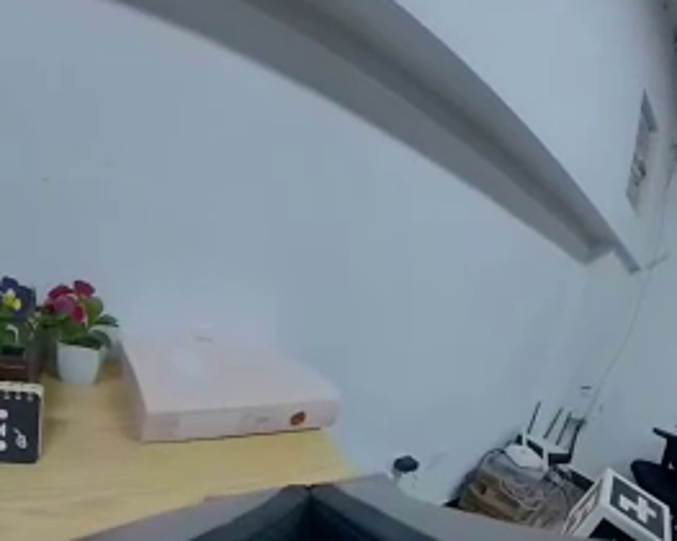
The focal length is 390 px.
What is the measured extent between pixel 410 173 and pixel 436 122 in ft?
0.511

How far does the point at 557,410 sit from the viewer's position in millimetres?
1981

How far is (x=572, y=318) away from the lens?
186.7cm

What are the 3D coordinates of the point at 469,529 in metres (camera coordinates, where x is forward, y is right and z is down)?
(0.076, 0.031, 0.058)

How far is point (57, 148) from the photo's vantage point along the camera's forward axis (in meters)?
0.490

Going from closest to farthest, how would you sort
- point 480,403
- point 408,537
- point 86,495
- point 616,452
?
1. point 408,537
2. point 86,495
3. point 480,403
4. point 616,452

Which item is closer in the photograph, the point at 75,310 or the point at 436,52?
the point at 75,310

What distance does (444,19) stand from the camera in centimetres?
67.5

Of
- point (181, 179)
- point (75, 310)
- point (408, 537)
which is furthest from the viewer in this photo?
point (181, 179)

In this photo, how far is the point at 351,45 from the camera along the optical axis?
0.748 meters

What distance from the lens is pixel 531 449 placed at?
5.379 feet

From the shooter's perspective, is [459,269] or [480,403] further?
[480,403]

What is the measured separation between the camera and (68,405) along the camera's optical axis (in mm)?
444

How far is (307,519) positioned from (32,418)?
41.5 cm

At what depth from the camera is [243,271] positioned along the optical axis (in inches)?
28.67

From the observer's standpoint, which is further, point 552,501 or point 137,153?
point 552,501

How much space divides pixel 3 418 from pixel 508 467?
1796 millimetres

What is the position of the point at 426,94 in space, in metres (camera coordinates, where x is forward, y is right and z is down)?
(0.897, 0.213, -0.426)

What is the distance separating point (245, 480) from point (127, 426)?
0.591ft

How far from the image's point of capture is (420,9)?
2.082 feet

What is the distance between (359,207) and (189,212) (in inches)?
14.86

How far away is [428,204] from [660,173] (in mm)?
1911

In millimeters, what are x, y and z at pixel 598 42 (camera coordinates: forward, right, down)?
(1123, 898, -792)
